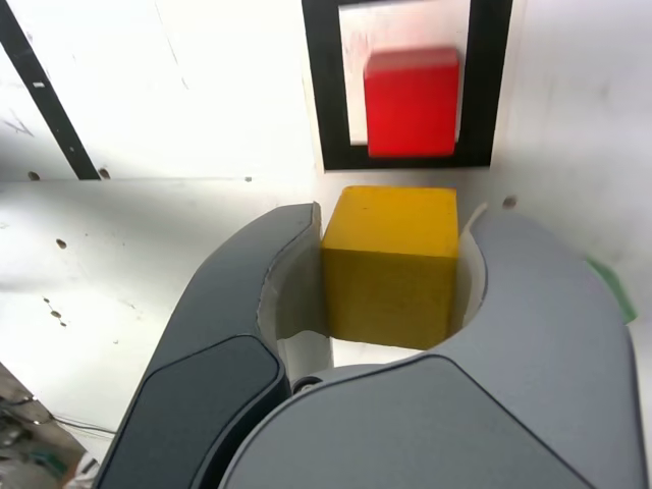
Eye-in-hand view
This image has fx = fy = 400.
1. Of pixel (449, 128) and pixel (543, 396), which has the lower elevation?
pixel (449, 128)
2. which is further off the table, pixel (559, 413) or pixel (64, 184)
pixel (559, 413)
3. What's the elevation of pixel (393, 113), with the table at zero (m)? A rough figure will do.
roughly 0.04 meters
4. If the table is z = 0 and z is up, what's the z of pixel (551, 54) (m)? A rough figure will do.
roughly 0.00 meters
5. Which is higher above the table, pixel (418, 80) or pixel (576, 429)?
pixel (576, 429)
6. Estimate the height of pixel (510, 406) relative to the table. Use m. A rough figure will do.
roughly 0.19 meters
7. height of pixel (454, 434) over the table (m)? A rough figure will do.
roughly 0.19 meters
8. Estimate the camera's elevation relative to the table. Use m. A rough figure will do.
roughly 0.22 meters
